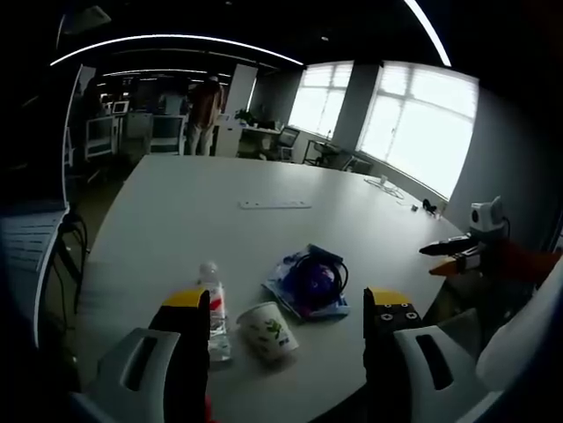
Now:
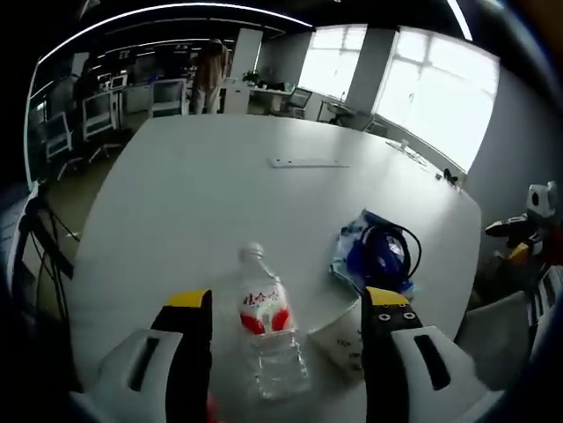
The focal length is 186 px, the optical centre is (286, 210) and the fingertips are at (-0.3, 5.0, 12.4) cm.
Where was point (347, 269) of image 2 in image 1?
[281, 287]
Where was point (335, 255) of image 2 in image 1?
[272, 276]
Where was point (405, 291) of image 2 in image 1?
[339, 307]
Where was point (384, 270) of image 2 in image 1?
[316, 289]
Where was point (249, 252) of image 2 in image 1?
[206, 267]
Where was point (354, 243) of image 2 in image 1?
[290, 269]
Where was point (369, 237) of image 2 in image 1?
[301, 264]
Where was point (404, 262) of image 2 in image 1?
[334, 284]
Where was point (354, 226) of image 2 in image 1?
[297, 256]
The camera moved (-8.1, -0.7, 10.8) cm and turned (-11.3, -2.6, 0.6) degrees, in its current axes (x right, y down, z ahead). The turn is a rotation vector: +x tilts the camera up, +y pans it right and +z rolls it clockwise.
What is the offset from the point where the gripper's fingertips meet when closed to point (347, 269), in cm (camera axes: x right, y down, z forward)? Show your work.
Match in image 1: (281, 287)
Lens distortion: too large to triangulate
Estimated depth ≈ 25.3 cm
Right of the camera ≈ 8.9 cm
Down from the camera ≈ 8.7 cm
Offset = (right, down, depth) − fingertips = (8.9, 8.7, 25.3) − (-0.3, 5.0, 12.4) = (9.2, 3.7, 12.9) cm
Would the fingertips close on that exact spot? no
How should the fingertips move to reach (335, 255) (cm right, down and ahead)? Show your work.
Match in image 1: (272, 276)
Lens distortion: small
With the camera's turn undone = (272, 276) rotated by (11.3, 2.6, -0.6) degrees = (281, 237)
Shift in x = 281 − 335 = -54 px
Pixels from centre = 281 − 286 = -5 px
Depth = (focal length × move right − pixels from centre × move ahead) ÷ shift = (186 × (-8.1) − (-5) × 10.8) ÷ (-54) = (-1506.6 − (-54)) ÷ (-54) = -1452.6 ÷ (-54) = 26.9 cm
Right of the camera ≈ 7.4 cm
Down from the camera ≈ 6.8 cm
Offset = (right, down, depth) − fingertips = (7.4, 6.8, 26.9) − (-0.3, 5.0, 12.4) = (7.7, 1.8, 14.5) cm
Would the fingertips close on that exact spot? no
